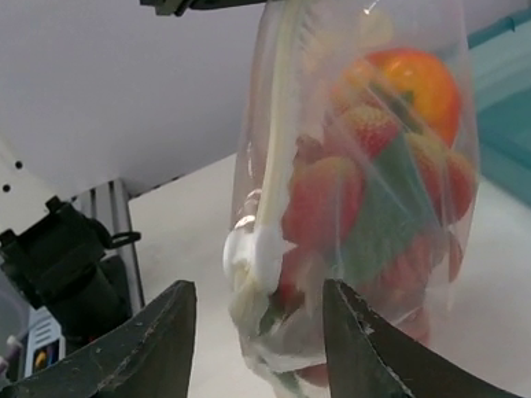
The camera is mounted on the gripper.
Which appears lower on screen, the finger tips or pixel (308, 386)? Pixel (308, 386) is lower in the image.
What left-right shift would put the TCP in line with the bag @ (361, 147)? From here, 40 mm right.
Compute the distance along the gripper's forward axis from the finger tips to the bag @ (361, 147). Looks like 82 mm.
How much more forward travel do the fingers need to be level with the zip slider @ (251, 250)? Roughly 25 mm.
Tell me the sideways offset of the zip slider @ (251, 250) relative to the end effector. 3 mm left, roughly.
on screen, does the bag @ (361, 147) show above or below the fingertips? In the image, the bag @ (361, 147) is above the fingertips.
